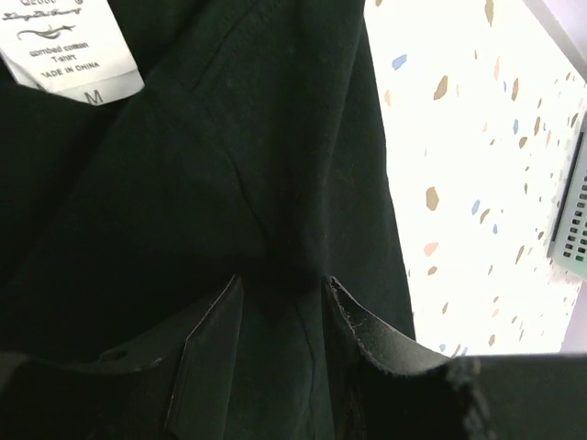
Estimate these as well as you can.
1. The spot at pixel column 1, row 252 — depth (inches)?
Close to 3.8 in.
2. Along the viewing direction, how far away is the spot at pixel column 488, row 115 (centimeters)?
26.5 cm.
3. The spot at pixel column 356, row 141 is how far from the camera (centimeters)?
Depth: 17.4 cm.
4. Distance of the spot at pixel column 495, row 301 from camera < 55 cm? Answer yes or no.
yes
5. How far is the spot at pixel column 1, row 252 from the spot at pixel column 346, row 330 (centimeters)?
That's roughly 9.5 cm.
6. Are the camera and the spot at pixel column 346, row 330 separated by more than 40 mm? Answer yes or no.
yes
